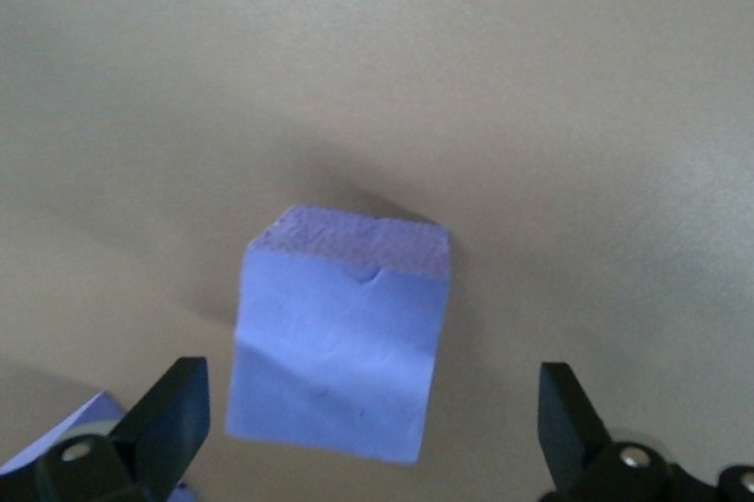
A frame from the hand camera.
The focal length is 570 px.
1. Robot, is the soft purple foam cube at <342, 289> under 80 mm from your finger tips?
yep
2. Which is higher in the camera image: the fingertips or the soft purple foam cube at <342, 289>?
the soft purple foam cube at <342, 289>
